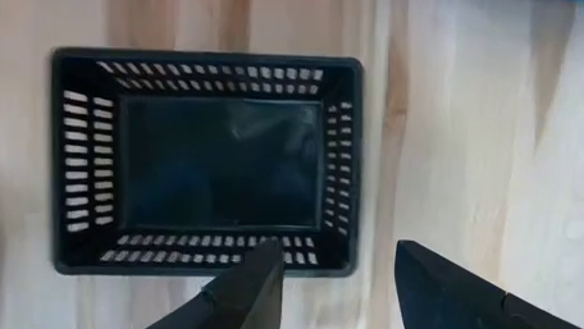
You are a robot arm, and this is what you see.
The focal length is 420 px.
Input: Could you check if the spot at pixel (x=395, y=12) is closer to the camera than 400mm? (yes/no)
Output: Yes
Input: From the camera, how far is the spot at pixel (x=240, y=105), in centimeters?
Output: Approx. 27cm
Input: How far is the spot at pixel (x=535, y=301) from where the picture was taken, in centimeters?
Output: Approx. 29cm
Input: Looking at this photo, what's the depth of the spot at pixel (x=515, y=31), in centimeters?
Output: Approx. 27cm
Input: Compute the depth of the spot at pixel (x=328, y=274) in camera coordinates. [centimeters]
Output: Approx. 22cm
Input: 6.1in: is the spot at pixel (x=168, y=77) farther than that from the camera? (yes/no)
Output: Yes
